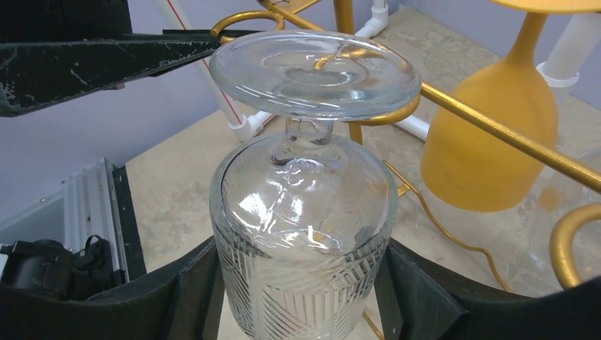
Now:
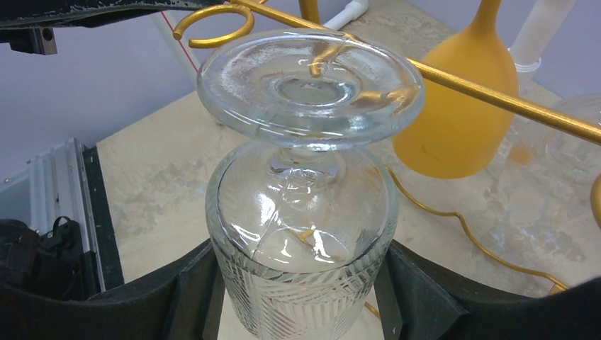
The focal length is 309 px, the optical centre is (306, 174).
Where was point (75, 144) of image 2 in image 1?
[105, 164]
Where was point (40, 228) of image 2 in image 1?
[73, 247]
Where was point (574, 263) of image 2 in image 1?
out of view
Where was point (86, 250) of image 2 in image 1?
[115, 268]
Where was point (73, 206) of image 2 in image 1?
[103, 225]
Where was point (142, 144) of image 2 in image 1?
[169, 163]
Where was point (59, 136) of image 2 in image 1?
[91, 157]
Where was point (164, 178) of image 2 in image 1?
[190, 196]
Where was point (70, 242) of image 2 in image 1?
[101, 260]
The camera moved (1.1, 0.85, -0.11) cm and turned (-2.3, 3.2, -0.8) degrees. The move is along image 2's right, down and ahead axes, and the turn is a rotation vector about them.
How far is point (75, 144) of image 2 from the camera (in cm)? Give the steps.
In image 1: (105, 164)
Lens distortion: small
With the camera's turn undone = (105, 164) rotated by (2.3, -3.2, 0.8) degrees = (79, 148)
Parallax in x = 79 − 75 = 4 px, too small to triangulate
Estimated depth ≈ 60.0 cm
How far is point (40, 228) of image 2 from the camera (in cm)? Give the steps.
In image 1: (73, 247)
Lens distortion: small
With the camera's turn undone = (73, 247) rotated by (2.3, -3.2, 0.8) degrees = (46, 234)
Parallax in x = 46 − 40 = 6 px, too small to triangulate
Estimated depth ≈ 50.9 cm
